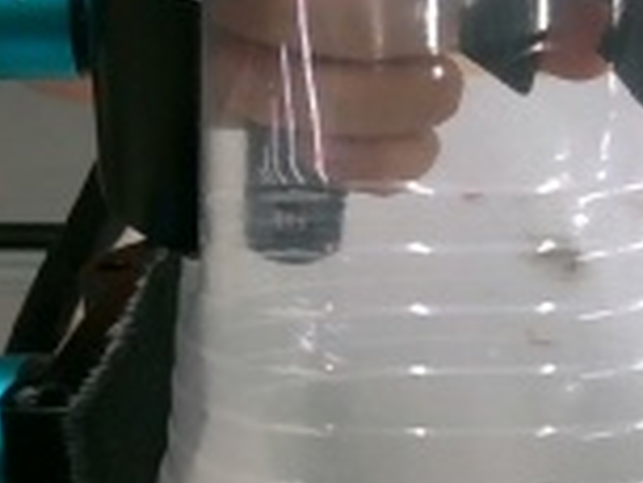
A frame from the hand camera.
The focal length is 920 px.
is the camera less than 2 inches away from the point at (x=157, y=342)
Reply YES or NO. NO
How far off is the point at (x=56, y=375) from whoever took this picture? approx. 3.0 inches
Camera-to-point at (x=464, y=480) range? approx. 3.0 inches
